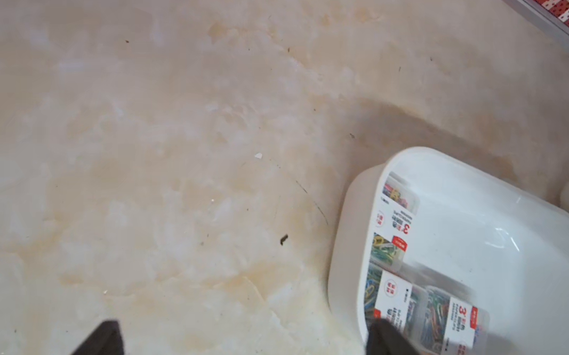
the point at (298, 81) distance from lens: 339 mm.
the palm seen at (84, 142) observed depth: Not in this picture.
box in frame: Y.
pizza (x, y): Not in this picture.
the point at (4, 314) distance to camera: 230 mm.
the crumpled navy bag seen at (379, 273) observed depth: Not visible.
